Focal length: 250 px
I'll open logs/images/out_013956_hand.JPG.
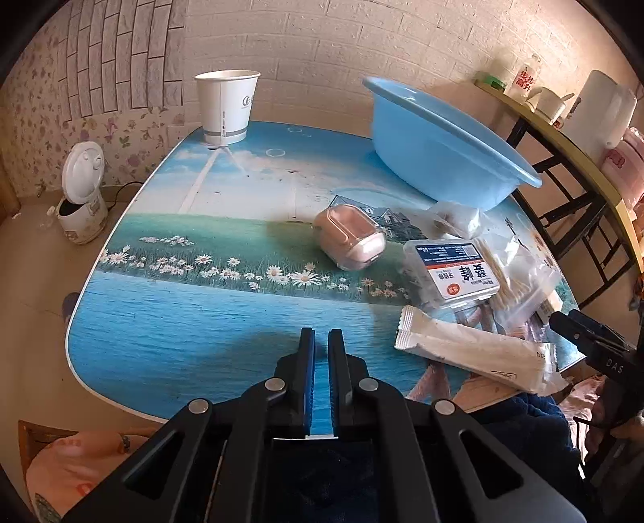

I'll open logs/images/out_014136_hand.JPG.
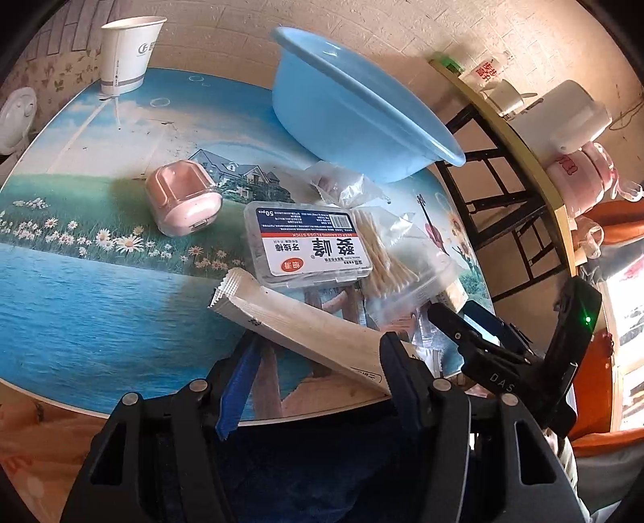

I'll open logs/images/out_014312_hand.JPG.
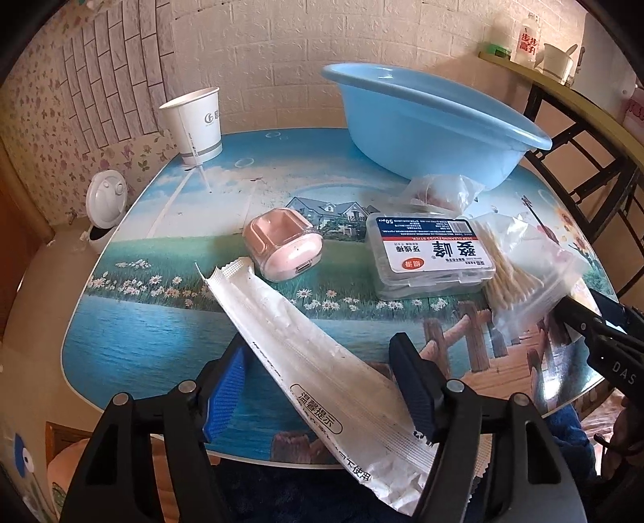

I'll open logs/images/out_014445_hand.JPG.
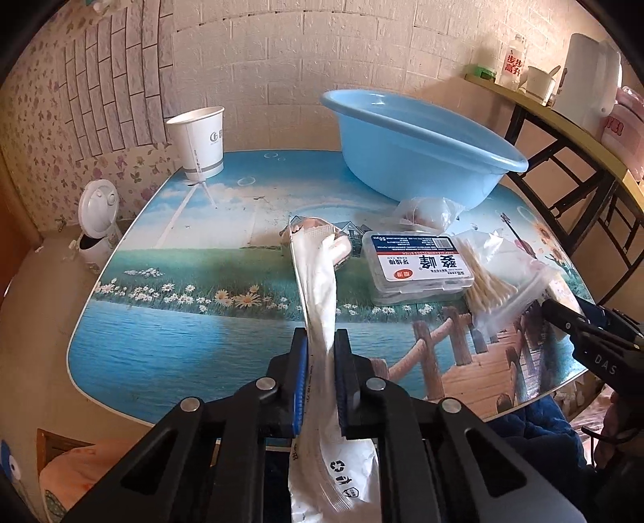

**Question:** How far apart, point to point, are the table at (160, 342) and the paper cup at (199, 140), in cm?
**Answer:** 22.3

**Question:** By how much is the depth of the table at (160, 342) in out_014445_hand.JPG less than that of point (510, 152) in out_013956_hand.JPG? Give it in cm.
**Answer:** 12.7

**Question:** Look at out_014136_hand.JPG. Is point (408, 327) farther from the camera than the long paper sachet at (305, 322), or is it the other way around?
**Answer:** point (408, 327)

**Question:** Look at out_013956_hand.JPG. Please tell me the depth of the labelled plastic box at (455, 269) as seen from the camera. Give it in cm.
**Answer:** 15.2

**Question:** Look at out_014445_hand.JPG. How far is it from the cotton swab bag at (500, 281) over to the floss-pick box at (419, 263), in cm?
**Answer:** 7.3

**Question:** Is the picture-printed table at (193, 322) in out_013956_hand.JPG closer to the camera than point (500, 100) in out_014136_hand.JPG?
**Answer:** Yes

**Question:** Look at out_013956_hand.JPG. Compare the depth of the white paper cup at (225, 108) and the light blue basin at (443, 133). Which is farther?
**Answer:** white paper cup

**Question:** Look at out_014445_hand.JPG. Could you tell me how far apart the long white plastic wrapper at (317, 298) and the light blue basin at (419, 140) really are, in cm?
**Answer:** 14.9

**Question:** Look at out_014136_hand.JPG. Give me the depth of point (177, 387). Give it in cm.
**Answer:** 9.5

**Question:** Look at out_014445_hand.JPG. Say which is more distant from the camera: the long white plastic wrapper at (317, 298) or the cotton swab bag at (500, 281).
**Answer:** cotton swab bag

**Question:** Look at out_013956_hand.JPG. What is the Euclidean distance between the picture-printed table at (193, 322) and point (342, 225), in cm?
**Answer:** 10.6

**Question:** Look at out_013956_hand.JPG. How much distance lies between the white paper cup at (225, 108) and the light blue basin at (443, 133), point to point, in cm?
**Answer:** 21.6

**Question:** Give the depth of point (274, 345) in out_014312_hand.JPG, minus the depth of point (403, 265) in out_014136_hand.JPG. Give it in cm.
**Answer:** -6.6

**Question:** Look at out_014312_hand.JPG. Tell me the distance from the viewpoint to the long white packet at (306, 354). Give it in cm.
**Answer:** 11.5

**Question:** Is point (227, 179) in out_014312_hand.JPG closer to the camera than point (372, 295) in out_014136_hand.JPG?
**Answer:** No

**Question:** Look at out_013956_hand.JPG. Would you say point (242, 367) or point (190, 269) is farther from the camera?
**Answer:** point (190, 269)

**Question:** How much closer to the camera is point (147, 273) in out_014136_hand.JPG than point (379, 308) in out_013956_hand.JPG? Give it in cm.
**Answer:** 4.4

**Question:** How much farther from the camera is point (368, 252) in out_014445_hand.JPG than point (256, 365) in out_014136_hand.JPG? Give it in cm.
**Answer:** 6.8

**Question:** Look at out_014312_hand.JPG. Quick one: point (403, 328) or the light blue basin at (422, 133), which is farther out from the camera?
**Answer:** light blue basin at (422, 133)

